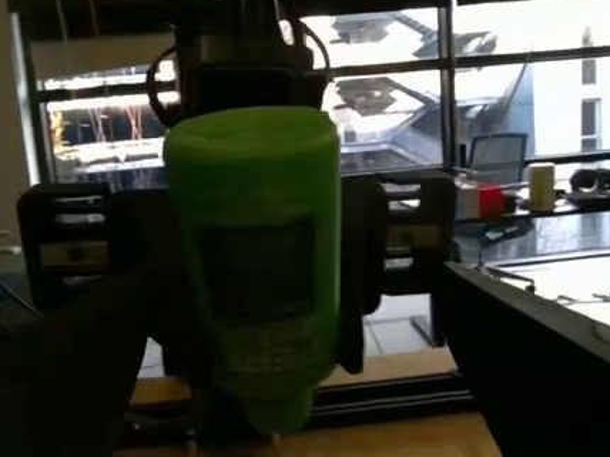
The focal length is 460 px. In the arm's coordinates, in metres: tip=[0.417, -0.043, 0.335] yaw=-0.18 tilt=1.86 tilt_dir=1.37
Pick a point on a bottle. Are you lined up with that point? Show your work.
Bottle: pixel (257, 252)
Spot straight below the gripper: (303, 278)
Gap right in the picture ≈ -0.010 m
Gap up in the picture ≈ -0.004 m
Picture right, in the arm's axes = (cos(yaw), sin(yaw)) = (cos(-0.18), sin(-0.18)) = (0.984, -0.179)
Picture up, in the arm's axes = (-sin(yaw), cos(yaw)) = (0.179, 0.984)
Move = gap right · picture right + gap up · picture up = -0.010 · (0.984, -0.179) + (-0.004) · (0.179, 0.984) = (-0.011, -0.002) m
Target = tip + move = (0.417, -0.043) + (-0.011, -0.002) = (0.406, -0.045) m
Distance to move = √((-0.011)² + (-0.002)²) = 0.011 m
Lined up (within 0.02 m)? 0.011 < 0.02, so yes
